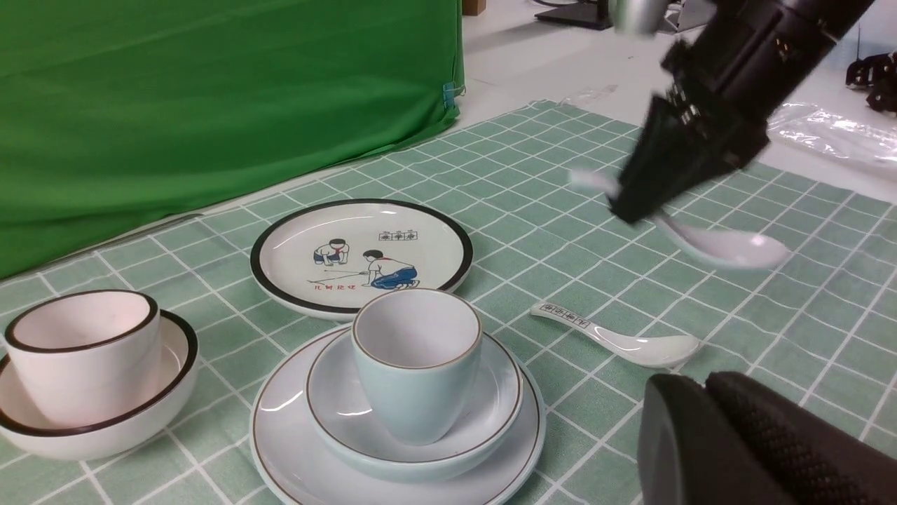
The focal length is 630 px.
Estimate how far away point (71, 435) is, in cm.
33.3
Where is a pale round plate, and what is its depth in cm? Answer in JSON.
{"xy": [350, 250], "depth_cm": 58.4}
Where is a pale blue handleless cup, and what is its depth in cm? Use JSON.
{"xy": [415, 327], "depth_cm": 39.0}
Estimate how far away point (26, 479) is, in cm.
36.8
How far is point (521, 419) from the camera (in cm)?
39.7
